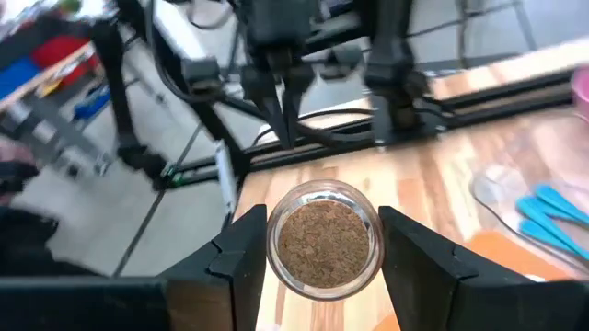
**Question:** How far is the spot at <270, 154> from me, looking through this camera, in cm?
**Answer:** Depth: 69.0 cm.

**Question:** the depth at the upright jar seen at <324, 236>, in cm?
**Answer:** The camera is 9.3 cm from the upright jar seen at <324, 236>.

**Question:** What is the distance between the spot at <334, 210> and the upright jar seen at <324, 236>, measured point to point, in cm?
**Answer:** Approximately 0.9 cm.

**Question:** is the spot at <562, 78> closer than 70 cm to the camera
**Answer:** Yep.

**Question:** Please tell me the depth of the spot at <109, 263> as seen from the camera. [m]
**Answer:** I'd estimate 2.082 m.

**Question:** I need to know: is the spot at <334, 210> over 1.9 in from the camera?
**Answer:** Yep.

